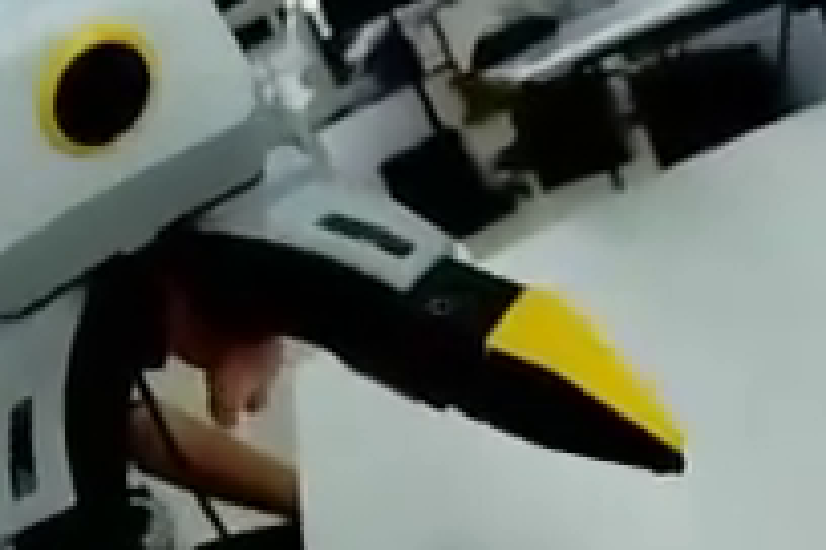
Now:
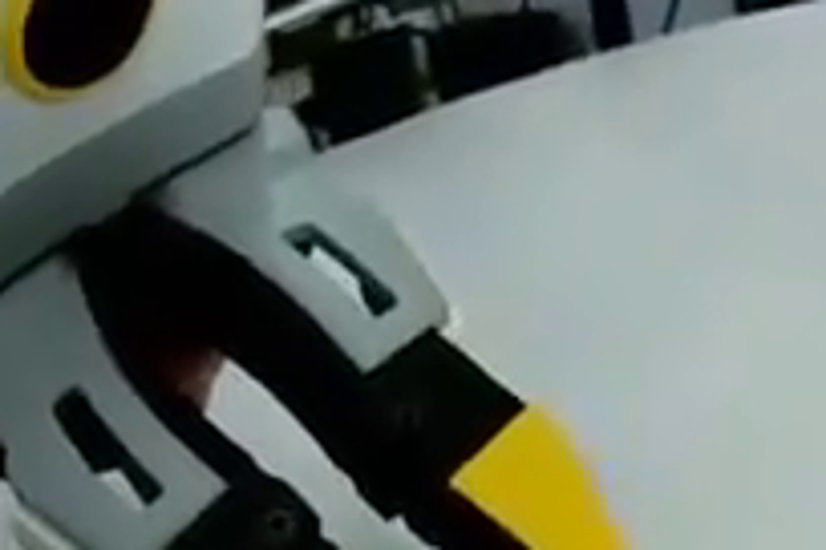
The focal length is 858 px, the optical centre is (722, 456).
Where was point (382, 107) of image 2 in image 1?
[589, 153]
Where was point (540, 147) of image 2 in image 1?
out of view
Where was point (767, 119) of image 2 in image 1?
out of view
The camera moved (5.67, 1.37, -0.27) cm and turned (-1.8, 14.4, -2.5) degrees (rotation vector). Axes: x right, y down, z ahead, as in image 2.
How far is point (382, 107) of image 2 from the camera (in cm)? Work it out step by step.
In image 1: (589, 153)
Lens distortion: too large to triangulate
Estimated depth ~ 262.8 cm
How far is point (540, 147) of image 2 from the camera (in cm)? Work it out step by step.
In image 1: out of view, so can't triangulate
Estimated depth ~ 44.6 cm
